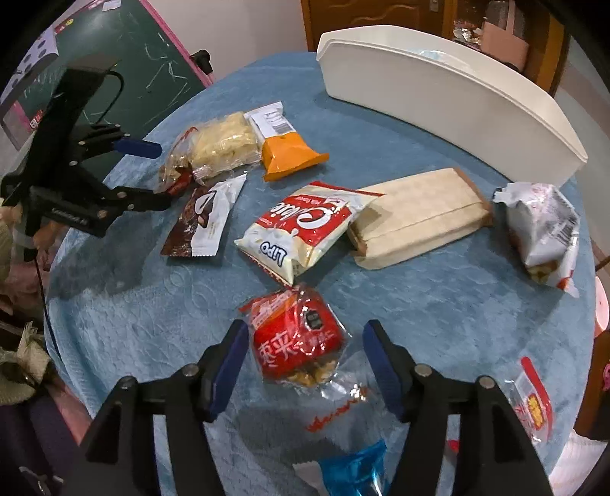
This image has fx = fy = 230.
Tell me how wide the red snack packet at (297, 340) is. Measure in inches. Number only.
1.7
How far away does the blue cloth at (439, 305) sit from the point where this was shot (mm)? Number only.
125
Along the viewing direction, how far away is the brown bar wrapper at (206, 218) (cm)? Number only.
15.5
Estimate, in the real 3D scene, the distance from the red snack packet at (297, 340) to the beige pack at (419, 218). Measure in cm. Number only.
10.7
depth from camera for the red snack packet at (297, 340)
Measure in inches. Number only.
3.9
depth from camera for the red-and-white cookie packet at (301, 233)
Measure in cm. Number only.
11.7
